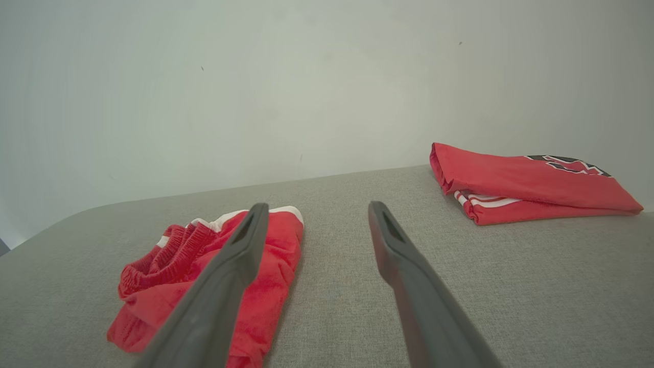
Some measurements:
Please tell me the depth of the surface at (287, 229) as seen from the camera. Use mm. 273 mm
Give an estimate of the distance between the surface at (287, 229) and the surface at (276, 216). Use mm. 24 mm
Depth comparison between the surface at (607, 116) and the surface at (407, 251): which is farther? the surface at (607, 116)
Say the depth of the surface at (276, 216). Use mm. 287 mm
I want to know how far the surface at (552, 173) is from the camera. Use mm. 319 mm
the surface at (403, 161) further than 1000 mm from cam no
